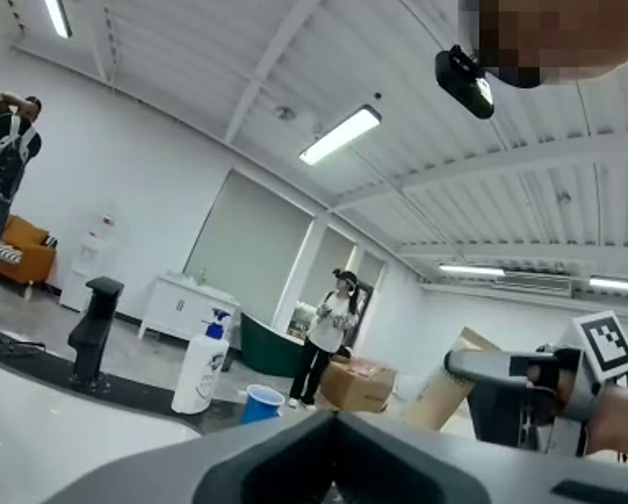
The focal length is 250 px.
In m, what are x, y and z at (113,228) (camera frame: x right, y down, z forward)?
(-2.431, -0.368, 2.623)

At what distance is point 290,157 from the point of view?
352.4 centimetres

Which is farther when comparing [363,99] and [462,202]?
[462,202]

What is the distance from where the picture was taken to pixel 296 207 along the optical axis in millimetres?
4139

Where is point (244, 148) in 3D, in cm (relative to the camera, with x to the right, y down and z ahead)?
(-96.9, -146.5, 338.4)

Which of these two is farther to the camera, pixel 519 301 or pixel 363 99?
pixel 519 301

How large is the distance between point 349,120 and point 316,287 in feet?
9.154

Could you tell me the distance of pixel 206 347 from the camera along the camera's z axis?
15.39 inches

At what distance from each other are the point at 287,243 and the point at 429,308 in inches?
136.36

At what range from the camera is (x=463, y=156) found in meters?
2.186

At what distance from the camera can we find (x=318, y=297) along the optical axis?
164.61 inches

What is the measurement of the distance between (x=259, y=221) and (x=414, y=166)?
2.326 meters

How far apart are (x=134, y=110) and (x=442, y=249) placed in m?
5.091

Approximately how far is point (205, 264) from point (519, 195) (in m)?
4.000

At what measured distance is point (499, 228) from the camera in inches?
112.99

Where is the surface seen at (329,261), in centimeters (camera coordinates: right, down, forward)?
(27.1, 15.3, 433.9)

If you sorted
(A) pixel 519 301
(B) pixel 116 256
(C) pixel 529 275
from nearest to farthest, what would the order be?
1. (B) pixel 116 256
2. (C) pixel 529 275
3. (A) pixel 519 301

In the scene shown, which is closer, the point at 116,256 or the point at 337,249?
the point at 116,256

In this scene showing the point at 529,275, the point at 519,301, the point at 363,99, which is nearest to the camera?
the point at 363,99

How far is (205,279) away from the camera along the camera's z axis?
3.371 meters

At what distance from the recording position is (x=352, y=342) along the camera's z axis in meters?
4.489

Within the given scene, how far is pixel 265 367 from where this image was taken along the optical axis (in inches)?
115.38

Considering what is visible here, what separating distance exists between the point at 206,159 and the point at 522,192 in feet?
12.944
